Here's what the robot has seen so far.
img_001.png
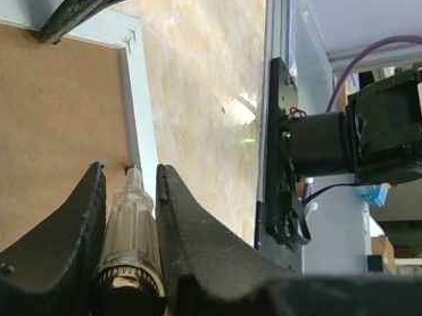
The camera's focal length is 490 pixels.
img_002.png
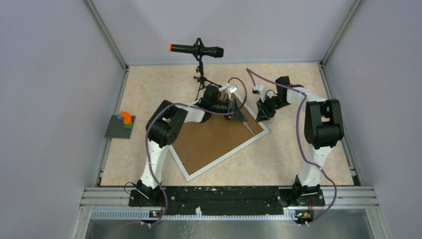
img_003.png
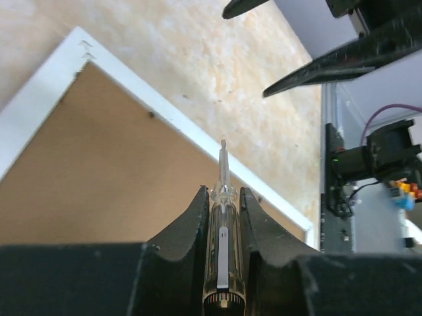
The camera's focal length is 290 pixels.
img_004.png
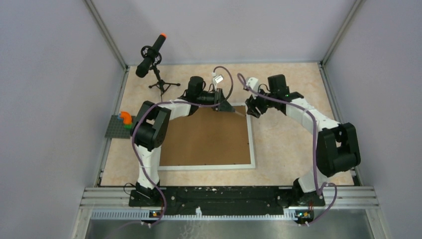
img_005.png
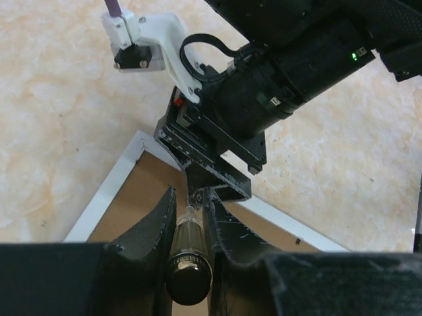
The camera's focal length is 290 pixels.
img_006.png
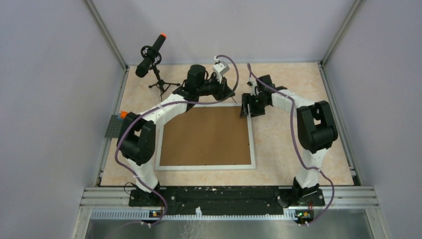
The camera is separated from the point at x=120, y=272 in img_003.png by 39 millimeters.
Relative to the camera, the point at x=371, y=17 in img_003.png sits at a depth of 188 millimeters.
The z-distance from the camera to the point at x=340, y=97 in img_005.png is 486 millimeters.
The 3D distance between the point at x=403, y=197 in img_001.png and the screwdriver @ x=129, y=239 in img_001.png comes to 4939 millimeters.
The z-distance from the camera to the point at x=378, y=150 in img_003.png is 459 millimeters.
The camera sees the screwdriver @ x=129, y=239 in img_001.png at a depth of 104 millimeters.
